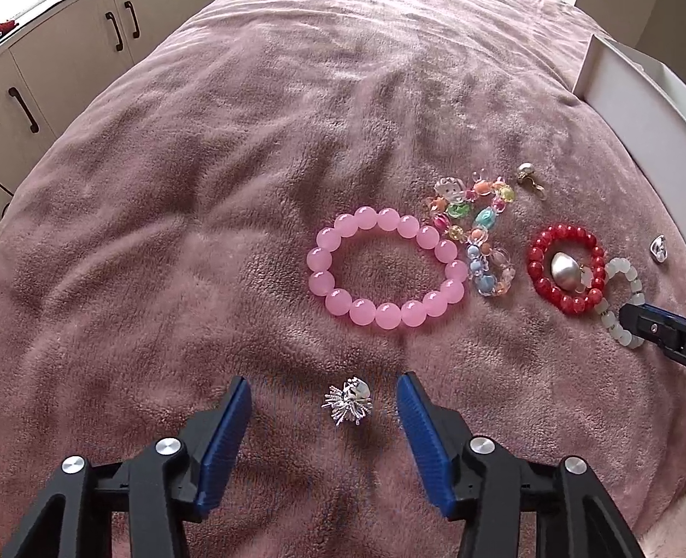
Prompt: how much farther is the point at x=75, y=256 compared to the point at x=44, y=408
Options: 1.5 inches | 3.1 inches
Response: 1.5 inches

Prompt: Distance of the point at x=224, y=295 from the lens?
Options: 5.6 inches | 8.2 inches
Response: 5.6 inches

Prompt: I need to know which is nearer the camera, the point at x=127, y=300 or the point at x=141, y=447.
Options: the point at x=141, y=447 | the point at x=127, y=300
Response: the point at x=141, y=447

Prompt: How much distance separates the camera from the point at x=371, y=408?
Options: 9.7 inches | 5.3 inches
Response: 5.3 inches

Prompt: Depth of the point at x=222, y=342 from the viewer?
Options: 11.1 inches | 5.3 inches
Response: 5.3 inches

Prompt: How far apart are the point at x=222, y=342 and the point at x=44, y=408 in real space, point to point?
Options: 1.1 inches | 4.0 inches | 2.1 inches | 7.5 inches
Response: 4.0 inches

